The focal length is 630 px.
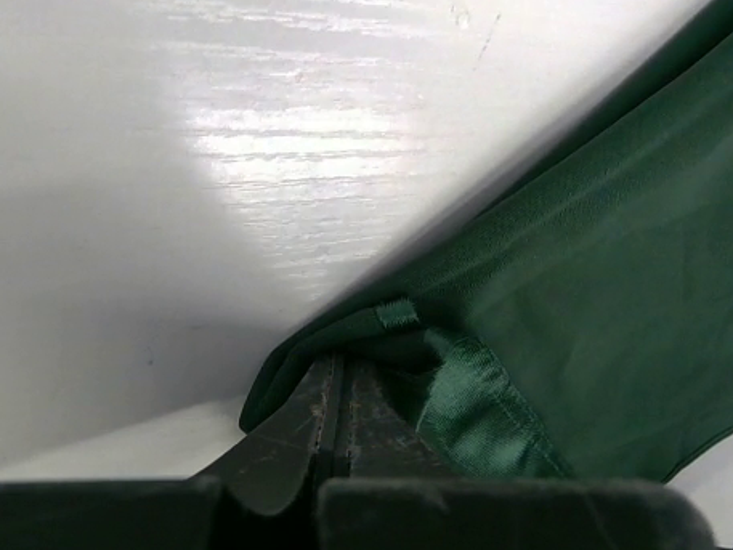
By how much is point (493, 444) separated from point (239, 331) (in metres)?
0.105

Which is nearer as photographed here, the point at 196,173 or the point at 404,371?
the point at 196,173

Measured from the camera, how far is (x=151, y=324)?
124 millimetres

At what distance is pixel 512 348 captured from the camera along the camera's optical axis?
186 mm

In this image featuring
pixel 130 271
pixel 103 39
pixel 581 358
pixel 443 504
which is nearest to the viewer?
pixel 443 504

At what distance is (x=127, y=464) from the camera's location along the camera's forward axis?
0.456 ft

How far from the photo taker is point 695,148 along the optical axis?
0.176m

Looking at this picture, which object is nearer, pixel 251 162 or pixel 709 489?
pixel 251 162

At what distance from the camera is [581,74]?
0.146 metres

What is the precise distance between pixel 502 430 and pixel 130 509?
0.183m

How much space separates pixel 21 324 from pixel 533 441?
6.55 inches

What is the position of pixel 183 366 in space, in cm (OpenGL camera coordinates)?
(-3.9, -1.9, -13.3)

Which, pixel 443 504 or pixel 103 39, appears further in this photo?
pixel 103 39

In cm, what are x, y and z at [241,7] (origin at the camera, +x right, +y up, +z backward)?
(-2.0, 4.3, -10.2)

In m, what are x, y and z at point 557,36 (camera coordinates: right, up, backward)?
(0.041, 0.051, -0.136)

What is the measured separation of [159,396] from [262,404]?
0.024 m

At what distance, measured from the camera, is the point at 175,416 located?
0.139 meters

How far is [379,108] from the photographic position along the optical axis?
4.88 inches

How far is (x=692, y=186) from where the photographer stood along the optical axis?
0.187m

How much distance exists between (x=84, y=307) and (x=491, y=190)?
0.093m

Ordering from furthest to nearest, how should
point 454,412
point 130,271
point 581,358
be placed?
point 581,358 → point 454,412 → point 130,271

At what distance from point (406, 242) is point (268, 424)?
0.061 m

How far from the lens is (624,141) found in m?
0.161
